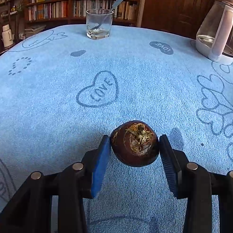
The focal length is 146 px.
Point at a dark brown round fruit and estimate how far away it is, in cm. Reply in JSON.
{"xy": [135, 144], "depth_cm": 10.8}
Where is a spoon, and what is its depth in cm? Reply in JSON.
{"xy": [117, 3], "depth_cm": 29.4}
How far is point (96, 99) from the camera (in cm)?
19.5
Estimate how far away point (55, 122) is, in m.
0.16
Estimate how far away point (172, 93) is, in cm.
23.0
